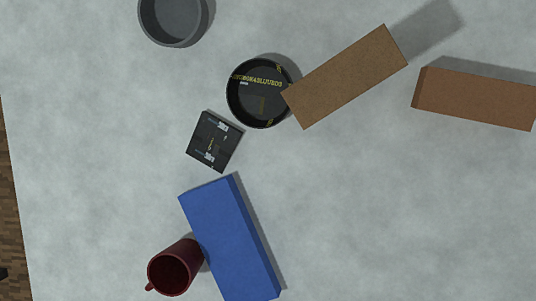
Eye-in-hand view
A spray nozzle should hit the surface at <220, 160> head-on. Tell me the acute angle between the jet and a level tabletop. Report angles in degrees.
79°.
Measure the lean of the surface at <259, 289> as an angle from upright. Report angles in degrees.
90°.
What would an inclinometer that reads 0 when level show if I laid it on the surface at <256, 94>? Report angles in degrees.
0°.
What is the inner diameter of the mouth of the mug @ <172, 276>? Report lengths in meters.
0.07 m.
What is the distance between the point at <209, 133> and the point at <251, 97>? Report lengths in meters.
0.09 m.
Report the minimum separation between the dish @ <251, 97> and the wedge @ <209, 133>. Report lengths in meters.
0.02 m.
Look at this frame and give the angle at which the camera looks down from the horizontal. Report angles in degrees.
76°.
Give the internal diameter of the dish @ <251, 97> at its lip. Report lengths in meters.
0.10 m.
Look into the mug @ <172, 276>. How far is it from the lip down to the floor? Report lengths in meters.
0.08 m.
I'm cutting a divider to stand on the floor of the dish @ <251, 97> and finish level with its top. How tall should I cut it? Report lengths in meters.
0.03 m.
